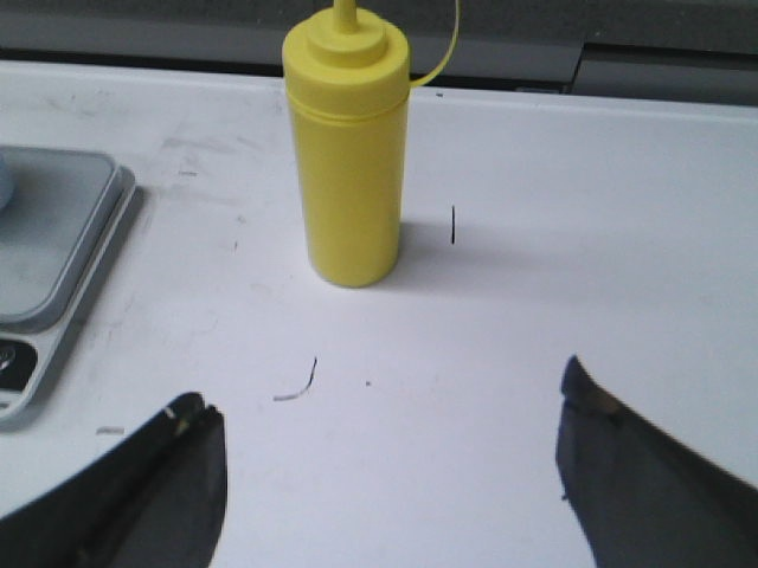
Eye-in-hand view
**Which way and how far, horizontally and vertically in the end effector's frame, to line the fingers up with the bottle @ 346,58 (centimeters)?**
1.7 centimeters left, 6.8 centimeters up

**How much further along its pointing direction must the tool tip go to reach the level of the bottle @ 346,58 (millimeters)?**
182 millimeters

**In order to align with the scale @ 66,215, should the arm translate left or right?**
left

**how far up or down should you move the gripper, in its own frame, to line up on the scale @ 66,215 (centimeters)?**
2.9 centimeters down

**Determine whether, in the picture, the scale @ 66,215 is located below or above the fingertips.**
above

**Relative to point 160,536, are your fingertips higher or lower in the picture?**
higher

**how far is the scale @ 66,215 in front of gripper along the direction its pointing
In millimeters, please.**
267 millimeters

